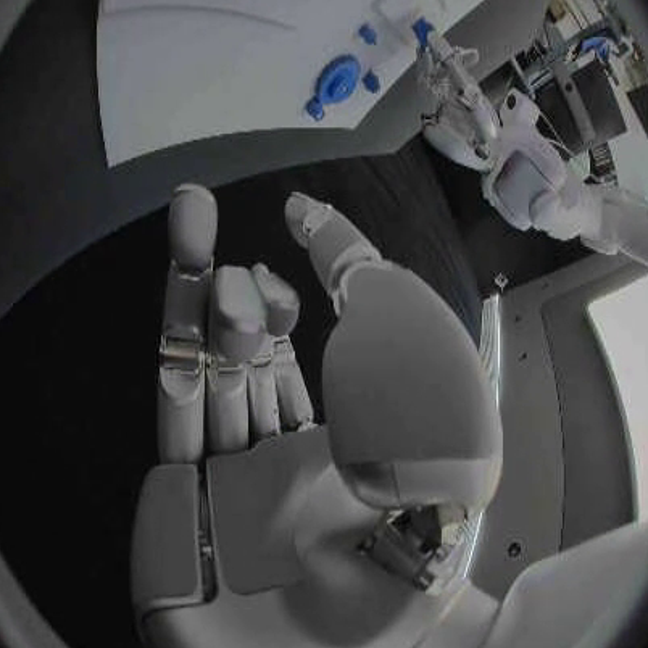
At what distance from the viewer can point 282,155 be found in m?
0.31

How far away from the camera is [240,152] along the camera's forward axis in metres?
0.23

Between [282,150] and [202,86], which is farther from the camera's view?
[282,150]

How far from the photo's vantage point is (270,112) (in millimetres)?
192

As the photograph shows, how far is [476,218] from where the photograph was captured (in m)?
2.12

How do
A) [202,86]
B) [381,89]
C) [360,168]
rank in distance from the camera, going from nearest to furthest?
[202,86]
[381,89]
[360,168]

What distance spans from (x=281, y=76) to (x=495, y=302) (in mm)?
3051

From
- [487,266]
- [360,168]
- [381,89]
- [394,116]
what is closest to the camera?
[381,89]

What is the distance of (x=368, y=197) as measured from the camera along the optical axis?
1.26 meters

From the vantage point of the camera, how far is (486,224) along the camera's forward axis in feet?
6.87

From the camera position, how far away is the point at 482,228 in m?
2.13

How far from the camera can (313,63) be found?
0.16m

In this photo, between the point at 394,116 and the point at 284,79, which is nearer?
the point at 284,79

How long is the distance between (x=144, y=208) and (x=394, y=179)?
1.72 m

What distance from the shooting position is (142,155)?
0.429ft

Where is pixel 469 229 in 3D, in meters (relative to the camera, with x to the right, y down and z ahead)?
(1.803, -0.892, 2.212)

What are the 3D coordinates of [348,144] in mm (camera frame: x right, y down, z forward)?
(59, -324, 420)

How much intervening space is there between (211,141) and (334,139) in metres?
0.26

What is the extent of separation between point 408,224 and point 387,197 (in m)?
0.26

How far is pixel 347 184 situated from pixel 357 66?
42.21 inches

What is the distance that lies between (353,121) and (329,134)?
0.05 metres

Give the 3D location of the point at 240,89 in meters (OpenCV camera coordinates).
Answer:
(-0.075, -0.169, 0.141)

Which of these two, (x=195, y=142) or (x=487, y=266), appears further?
(x=487, y=266)
